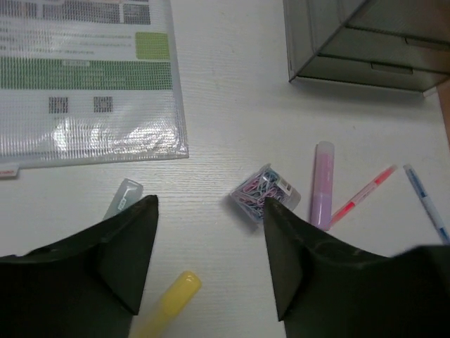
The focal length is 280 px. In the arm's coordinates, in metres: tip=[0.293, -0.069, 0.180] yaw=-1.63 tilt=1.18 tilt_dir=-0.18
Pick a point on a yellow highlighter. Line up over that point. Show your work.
Yellow highlighter: pixel (176, 298)
Where the gripper would land: (173, 226)
Error right in the image ~ 0.004 m
Error up in the image ~ -0.072 m
Image right, in the arm's axes = (cos(yaw), sin(yaw)) = (cos(-1.63), sin(-1.63)) = (-0.059, -0.998)
Image up, in the arm's axes = (-sin(yaw), cos(yaw)) = (0.998, -0.059)
Move = error right * image right + error up * image up = 0.004 * (-0.059, -0.998) + (-0.072) * (0.998, -0.059) = (-0.072, 0.000) m
Target = tip + move = (0.293, -0.069) + (-0.072, 0.000) = (0.221, -0.069) m
Distance to move = sqrt((-0.072)**2 + 0.000**2) = 0.072 m
Lined up to begin with (within 0.02 m)? 0.072 >= 0.02, so no
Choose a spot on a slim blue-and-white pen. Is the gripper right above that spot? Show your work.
Slim blue-and-white pen: pixel (438, 223)
Where the gripper would land: (173, 226)
Error right in the image ~ 0.378 m
Error up in the image ~ 0.011 m
Image right, in the arm's axes = (cos(yaw), sin(yaw)) = (cos(-1.63), sin(-1.63)) = (-0.059, -0.998)
Image up, in the arm's axes = (-sin(yaw), cos(yaw)) = (0.998, -0.059)
Move = error right * image right + error up * image up = 0.378 * (-0.059, -0.998) + 0.011 * (0.998, -0.059) = (-0.011, -0.378) m
Target = tip + move = (0.293, -0.069) + (-0.011, -0.378) = (0.282, -0.447) m
Distance to move = sqrt((-0.011)**2 + (-0.378)**2) = 0.378 m
Lined up (within 0.02 m)? 0.378 >= 0.02, so no
